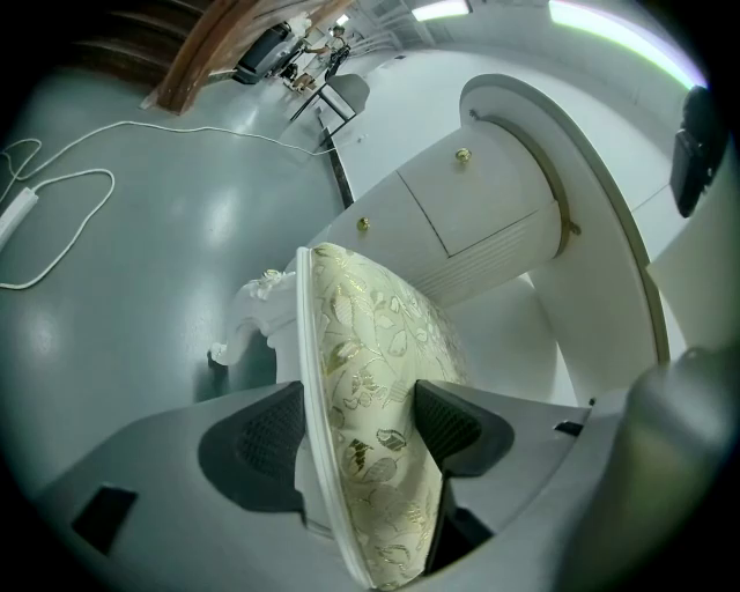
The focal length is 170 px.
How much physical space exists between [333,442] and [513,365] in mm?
787

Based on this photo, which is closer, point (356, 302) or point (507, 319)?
point (356, 302)

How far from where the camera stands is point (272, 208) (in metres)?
0.66

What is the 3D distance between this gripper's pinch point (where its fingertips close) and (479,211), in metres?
0.29

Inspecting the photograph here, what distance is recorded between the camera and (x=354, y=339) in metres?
0.09

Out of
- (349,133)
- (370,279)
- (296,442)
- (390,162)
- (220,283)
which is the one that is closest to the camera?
(296,442)

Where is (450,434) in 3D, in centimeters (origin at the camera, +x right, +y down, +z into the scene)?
(3.6, 6.2, 6.1)

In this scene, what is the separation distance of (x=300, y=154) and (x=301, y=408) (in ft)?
5.34

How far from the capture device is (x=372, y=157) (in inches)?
53.93

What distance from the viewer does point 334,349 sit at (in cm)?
8.7

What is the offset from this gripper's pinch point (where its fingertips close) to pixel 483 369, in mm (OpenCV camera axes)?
(464, 253, 501)

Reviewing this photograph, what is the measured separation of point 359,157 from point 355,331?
75.56 inches

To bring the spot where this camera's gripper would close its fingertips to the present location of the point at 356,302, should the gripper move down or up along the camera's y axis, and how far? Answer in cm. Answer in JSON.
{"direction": "up", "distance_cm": 4.9}

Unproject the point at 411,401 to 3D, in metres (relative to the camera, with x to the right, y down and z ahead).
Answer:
(0.025, 0.063, 0.092)

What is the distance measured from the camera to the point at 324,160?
1.45 m

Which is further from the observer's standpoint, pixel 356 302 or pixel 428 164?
pixel 428 164

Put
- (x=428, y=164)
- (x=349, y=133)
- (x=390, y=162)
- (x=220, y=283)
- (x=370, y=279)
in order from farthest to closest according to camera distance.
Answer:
(x=349, y=133), (x=390, y=162), (x=220, y=283), (x=428, y=164), (x=370, y=279)

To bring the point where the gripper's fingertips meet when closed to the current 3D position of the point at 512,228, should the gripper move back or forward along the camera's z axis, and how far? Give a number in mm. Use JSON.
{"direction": "forward", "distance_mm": 122}

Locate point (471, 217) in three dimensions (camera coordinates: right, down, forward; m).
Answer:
(0.169, -0.128, 0.252)

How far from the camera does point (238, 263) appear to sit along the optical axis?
456mm

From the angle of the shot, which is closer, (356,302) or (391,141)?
(356,302)

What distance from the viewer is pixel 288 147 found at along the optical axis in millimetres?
1000

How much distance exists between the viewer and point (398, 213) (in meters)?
0.31

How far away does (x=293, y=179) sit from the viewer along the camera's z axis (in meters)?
0.88

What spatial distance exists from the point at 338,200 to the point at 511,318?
136.4 cm

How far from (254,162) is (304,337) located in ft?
3.45

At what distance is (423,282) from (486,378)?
589 mm
